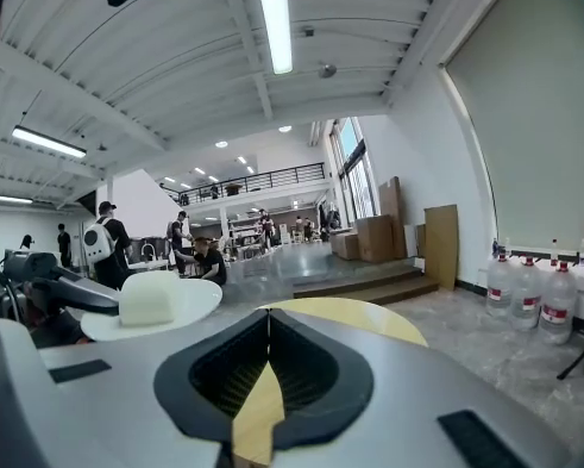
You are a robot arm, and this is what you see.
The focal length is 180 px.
Q1. Could you check which is nearer to the camera, the table at column 363, row 319 or pixel column 320, row 187?
A1. table at column 363, row 319

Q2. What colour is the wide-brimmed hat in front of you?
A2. Cream or off-white

Q3. Camera-to-pixel column 129, row 141 range (feet)? Round it. Digits only.
A3. 7

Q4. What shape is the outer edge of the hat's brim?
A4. Rounded, roughly oval

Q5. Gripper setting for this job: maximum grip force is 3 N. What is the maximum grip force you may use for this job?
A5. The maximum grip force is 3 N.

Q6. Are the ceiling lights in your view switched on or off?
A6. Switched on

Q7. So how far away from us is pixel column 186, row 82 in this picture (feet)? Round it. Digits only.
A7. 5

